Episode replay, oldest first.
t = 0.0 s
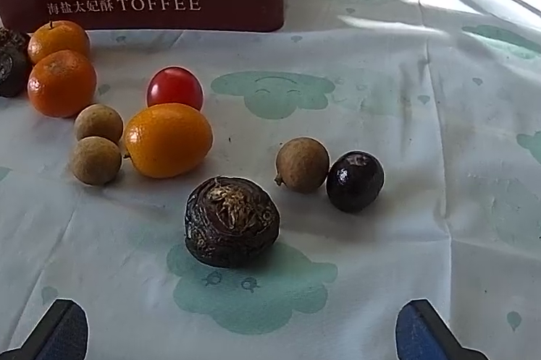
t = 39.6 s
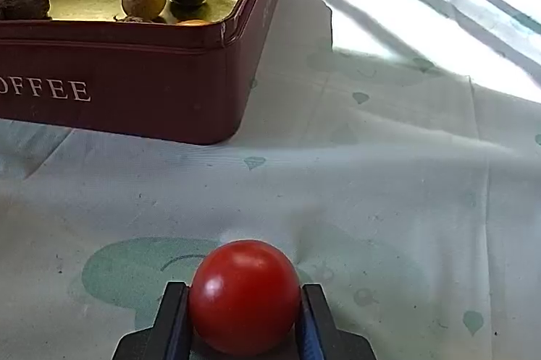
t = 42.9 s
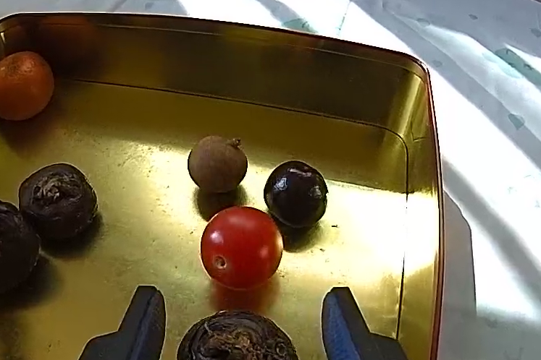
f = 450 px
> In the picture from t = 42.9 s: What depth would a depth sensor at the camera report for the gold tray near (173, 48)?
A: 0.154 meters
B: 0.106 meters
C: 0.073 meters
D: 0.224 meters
D
